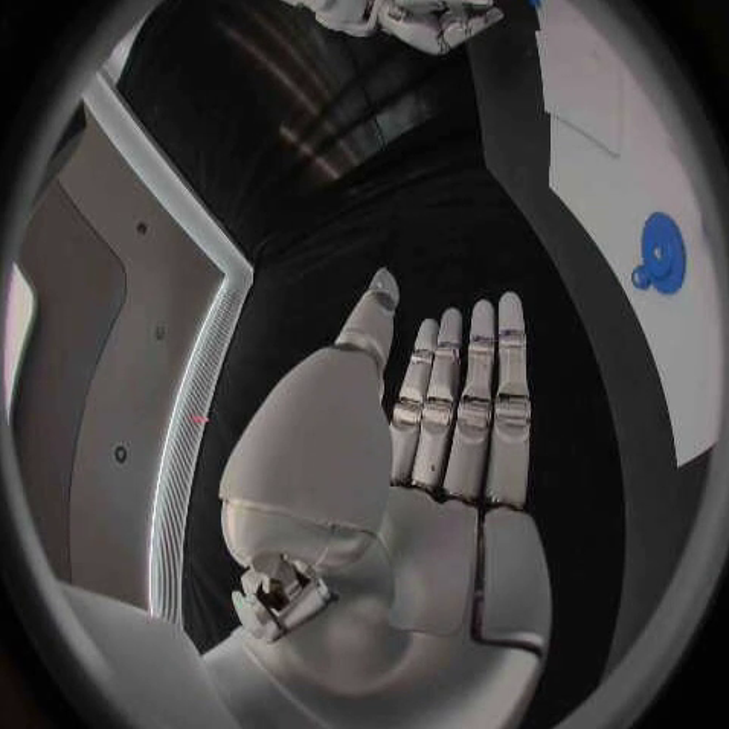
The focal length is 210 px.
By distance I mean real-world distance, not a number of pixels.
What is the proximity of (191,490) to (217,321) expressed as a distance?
1072 mm

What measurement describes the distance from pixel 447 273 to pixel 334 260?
1.993 ft

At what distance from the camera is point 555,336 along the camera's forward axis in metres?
0.406

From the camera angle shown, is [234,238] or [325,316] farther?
[234,238]

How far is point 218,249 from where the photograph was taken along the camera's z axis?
152.3 centimetres

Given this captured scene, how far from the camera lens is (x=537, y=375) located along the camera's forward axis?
1.330 ft

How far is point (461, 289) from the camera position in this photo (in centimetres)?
60.5

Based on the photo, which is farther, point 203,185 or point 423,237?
point 203,185

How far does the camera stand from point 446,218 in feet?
2.399

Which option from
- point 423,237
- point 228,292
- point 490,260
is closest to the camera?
point 490,260

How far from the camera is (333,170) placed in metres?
1.092

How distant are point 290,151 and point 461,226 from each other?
1.120 metres

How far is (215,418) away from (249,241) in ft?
4.426

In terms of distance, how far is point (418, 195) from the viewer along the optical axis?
86.4cm

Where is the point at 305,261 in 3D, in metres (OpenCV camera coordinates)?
(-0.363, -0.509, 1.208)

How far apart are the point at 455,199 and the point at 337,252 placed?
615 mm

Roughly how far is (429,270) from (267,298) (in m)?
1.121

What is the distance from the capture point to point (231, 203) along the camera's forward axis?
1.405 m

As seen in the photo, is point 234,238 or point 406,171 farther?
point 234,238

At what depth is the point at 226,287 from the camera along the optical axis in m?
1.578

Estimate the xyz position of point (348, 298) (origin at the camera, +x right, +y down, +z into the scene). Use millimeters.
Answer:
(-68, -225, 869)

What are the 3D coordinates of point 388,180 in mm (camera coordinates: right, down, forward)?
(130, -831, 1006)

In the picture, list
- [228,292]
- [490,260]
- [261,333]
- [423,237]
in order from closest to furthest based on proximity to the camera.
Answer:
[490,260] → [423,237] → [261,333] → [228,292]
